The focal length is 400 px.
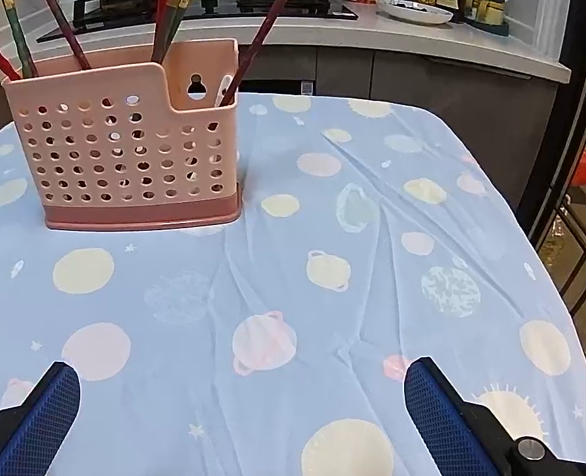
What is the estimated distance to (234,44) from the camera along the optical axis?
0.29m

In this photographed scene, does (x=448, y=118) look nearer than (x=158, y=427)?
No

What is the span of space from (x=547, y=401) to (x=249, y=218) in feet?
0.92

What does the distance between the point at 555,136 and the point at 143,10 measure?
3.691ft

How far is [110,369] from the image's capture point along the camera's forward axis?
22.7 centimetres

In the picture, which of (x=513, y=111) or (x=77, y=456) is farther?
(x=513, y=111)

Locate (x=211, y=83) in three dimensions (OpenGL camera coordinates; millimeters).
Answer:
(-65, 130, -317)

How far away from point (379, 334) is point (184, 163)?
19.2cm

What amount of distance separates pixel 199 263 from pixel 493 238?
0.27 metres

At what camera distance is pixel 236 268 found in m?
0.30

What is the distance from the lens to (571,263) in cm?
98.6

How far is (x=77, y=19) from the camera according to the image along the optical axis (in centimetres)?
83.0

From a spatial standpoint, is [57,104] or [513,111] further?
[513,111]

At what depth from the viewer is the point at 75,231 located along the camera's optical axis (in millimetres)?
322

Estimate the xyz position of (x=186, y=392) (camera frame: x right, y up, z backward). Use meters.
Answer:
(-0.061, -0.091, -0.221)

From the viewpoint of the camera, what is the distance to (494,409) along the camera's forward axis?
22.2 centimetres

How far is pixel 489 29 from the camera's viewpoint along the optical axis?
93.9 cm

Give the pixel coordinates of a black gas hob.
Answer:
(201, 1)
